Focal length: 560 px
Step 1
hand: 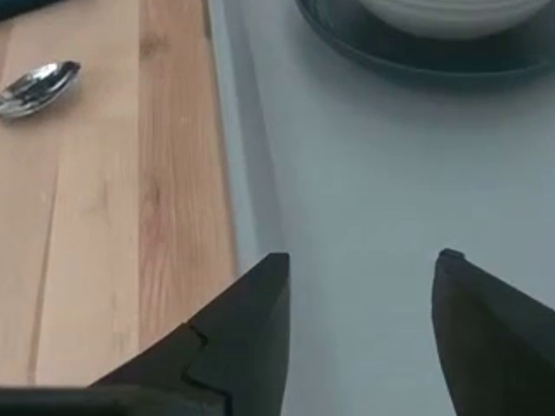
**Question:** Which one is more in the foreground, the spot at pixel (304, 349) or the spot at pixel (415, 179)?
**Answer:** The spot at pixel (304, 349).

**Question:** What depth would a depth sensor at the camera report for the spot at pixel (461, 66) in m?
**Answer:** 0.312 metres.

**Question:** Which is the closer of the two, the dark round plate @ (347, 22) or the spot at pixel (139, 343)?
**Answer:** The spot at pixel (139, 343).

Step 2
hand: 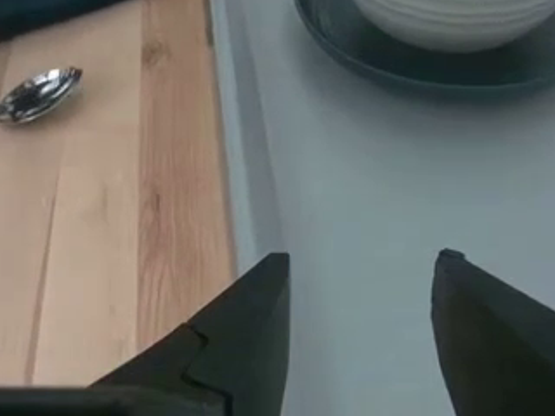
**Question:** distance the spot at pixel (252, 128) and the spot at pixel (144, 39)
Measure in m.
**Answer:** 0.128 metres.

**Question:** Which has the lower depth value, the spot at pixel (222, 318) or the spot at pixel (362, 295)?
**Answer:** The spot at pixel (222, 318).

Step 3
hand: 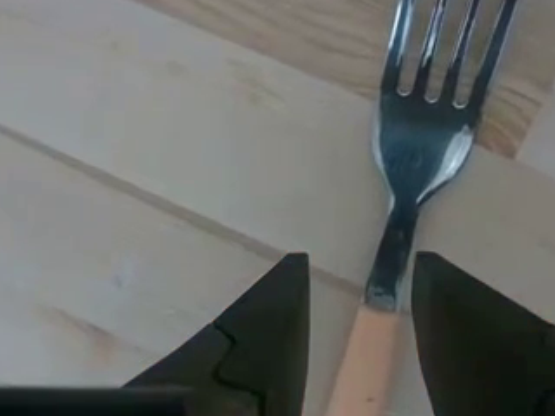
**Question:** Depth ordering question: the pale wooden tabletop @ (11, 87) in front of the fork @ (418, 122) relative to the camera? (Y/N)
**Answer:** N.

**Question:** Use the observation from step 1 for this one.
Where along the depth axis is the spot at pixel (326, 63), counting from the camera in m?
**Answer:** 0.339 metres.

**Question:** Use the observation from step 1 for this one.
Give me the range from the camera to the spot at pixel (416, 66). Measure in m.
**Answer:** 0.314 metres.

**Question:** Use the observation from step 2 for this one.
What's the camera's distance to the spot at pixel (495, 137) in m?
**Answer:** 0.301 metres.

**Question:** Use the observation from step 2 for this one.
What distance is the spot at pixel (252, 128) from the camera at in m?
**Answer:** 0.304 metres.

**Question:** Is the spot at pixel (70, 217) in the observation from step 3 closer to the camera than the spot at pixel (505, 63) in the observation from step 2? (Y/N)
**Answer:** Y.

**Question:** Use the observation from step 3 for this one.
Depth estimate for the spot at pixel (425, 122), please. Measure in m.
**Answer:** 0.127 metres.

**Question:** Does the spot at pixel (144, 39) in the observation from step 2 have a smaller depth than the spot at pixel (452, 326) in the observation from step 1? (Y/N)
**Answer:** N.

